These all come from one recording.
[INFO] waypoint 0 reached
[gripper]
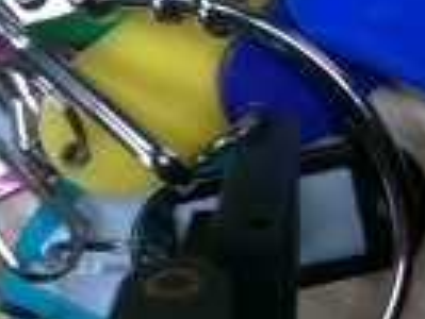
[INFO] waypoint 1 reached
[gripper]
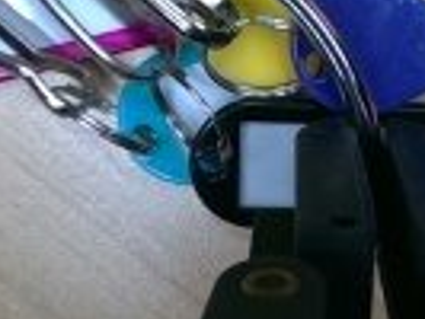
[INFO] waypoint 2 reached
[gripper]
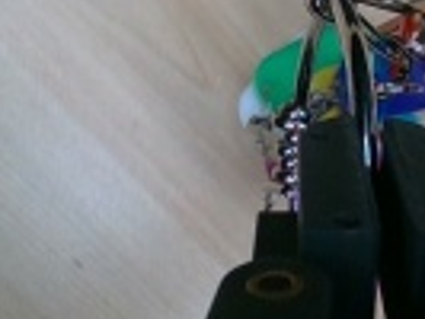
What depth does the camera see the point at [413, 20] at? around 23.2 centimetres
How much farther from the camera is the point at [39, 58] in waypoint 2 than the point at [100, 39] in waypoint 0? 16.7 centimetres
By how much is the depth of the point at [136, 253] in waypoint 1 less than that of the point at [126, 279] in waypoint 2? 14.2 centimetres
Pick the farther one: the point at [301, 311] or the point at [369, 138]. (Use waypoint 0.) the point at [301, 311]
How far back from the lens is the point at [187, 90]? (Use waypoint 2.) around 25.1 centimetres
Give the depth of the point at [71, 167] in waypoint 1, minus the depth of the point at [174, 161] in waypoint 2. -13.5 centimetres
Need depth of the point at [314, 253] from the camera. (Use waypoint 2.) around 7.8 centimetres
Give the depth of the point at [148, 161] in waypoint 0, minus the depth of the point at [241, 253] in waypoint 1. -3.3 centimetres
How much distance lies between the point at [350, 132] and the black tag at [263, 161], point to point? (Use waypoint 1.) around 1.2 centimetres
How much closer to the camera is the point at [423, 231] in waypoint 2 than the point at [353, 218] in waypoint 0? 2.7 centimetres
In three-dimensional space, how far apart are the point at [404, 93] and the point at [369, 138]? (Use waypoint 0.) around 1.3 centimetres
